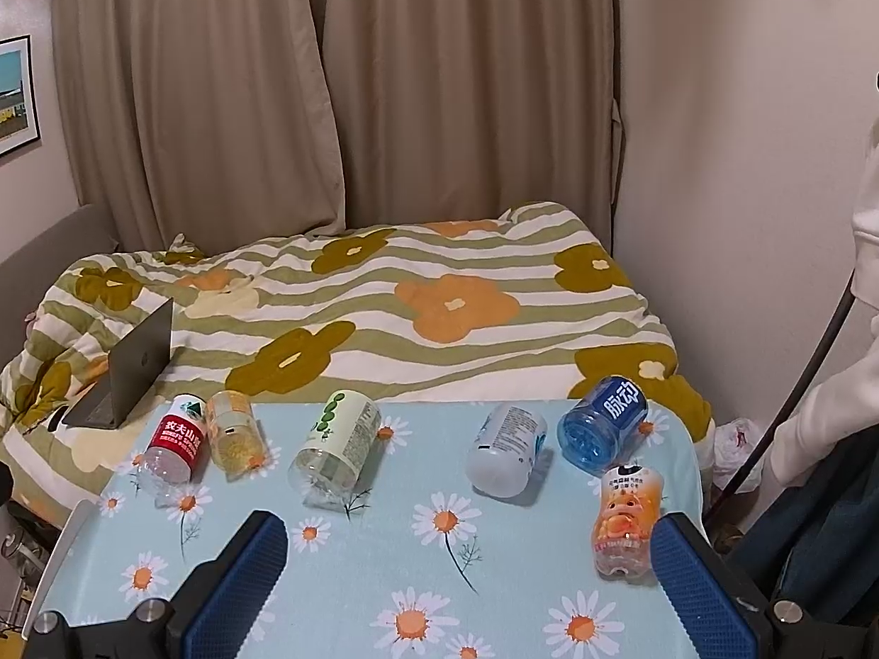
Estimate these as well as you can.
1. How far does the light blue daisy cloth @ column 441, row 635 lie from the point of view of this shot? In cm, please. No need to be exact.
Somewhere near 30 centimetres.
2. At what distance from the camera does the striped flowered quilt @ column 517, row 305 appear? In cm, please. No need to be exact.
About 100 centimetres.
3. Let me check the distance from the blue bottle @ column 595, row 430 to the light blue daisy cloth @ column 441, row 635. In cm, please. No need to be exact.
That's roughly 22 centimetres.
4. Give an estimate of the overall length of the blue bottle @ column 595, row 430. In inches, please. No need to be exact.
It's 4 inches long.
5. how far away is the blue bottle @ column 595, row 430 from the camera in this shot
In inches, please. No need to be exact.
It's about 15 inches away.
